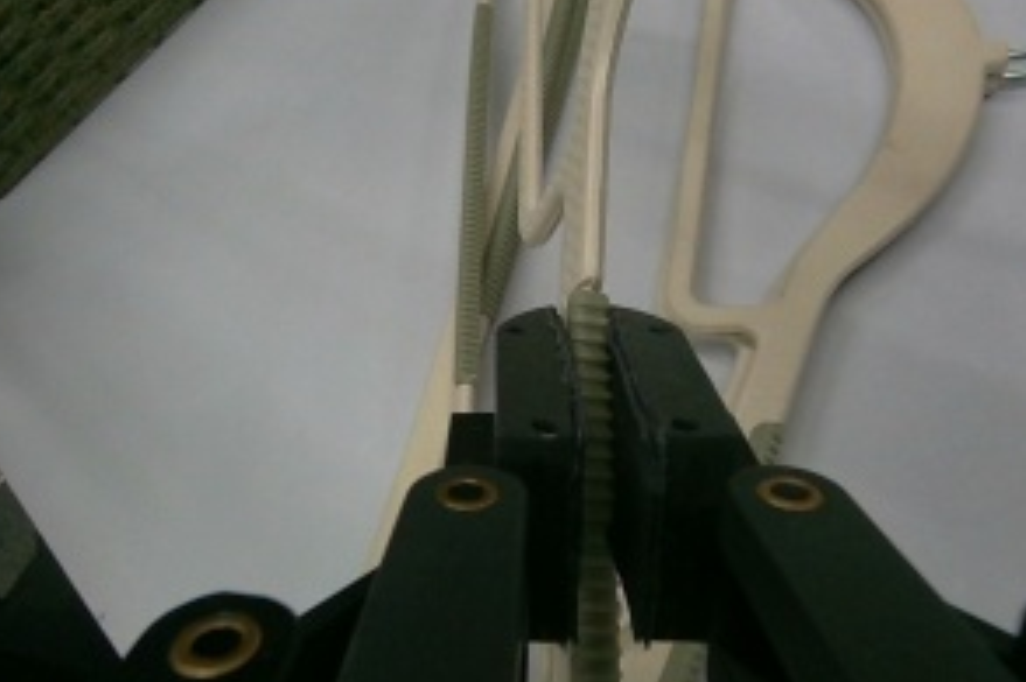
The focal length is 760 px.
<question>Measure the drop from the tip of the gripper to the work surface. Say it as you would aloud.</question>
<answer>seven centimetres</answer>
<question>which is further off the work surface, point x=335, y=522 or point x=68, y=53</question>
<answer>point x=68, y=53</answer>
